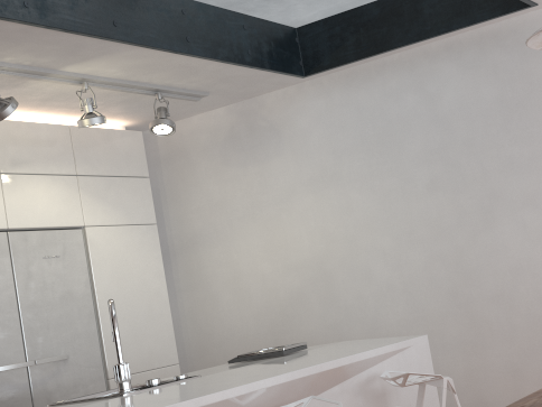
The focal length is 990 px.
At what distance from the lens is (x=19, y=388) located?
5.44m

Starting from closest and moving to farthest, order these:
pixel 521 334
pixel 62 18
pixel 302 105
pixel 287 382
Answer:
pixel 287 382 < pixel 62 18 < pixel 521 334 < pixel 302 105

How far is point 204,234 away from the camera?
668 cm

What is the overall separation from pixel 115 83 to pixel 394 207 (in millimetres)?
1741

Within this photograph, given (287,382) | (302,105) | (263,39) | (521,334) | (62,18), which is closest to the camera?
(287,382)

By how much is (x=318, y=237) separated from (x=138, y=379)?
1398 millimetres

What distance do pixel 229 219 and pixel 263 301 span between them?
0.59 metres

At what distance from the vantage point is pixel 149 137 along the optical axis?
6945 millimetres

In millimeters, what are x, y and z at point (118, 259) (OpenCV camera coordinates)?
(-930, 345, 6218)

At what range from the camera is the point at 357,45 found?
5842mm

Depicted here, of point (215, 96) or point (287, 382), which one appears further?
point (215, 96)

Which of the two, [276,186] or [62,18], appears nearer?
[62,18]

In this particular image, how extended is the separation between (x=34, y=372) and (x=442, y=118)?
268 cm

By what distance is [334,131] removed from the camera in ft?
20.0

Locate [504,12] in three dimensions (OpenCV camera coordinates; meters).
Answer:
(1.27, -1.04, 5.31)

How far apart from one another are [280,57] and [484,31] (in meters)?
1.20

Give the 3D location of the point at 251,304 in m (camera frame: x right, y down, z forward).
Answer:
(-0.12, 0.65, 6.46)

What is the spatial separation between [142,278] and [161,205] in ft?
2.29

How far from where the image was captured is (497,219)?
548 cm

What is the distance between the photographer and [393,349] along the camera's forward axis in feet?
16.0

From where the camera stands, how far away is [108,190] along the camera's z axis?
6.27m

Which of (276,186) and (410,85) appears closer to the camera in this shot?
(410,85)

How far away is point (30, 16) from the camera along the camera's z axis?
4332mm
